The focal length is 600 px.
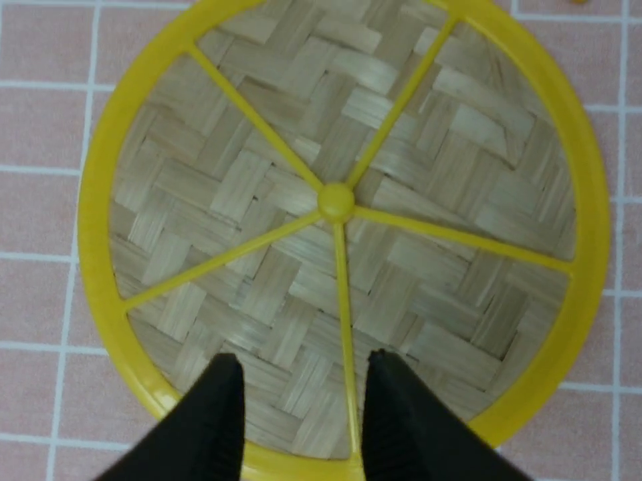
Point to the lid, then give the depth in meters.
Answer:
(261, 154), 0.255 meters

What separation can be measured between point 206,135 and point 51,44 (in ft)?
0.30

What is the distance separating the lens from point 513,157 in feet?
0.85

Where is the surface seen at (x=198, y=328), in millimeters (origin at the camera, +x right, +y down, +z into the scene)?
(-51, 37, 251)

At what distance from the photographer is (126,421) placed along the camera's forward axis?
0.26 m

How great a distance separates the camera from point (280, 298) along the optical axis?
0.814 ft

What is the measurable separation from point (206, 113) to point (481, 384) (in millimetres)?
163

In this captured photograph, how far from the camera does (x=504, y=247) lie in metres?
0.25

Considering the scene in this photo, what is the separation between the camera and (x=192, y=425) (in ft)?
0.28

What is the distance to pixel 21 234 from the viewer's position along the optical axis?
0.892ft

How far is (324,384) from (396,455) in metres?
0.16

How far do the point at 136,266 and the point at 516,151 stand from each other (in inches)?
6.70

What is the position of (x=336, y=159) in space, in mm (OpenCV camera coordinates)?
(6, -34, 253)

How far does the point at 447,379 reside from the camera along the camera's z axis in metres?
0.25

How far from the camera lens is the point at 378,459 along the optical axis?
0.10 metres

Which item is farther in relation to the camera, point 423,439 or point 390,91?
point 390,91

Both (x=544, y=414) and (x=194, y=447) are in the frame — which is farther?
(x=544, y=414)
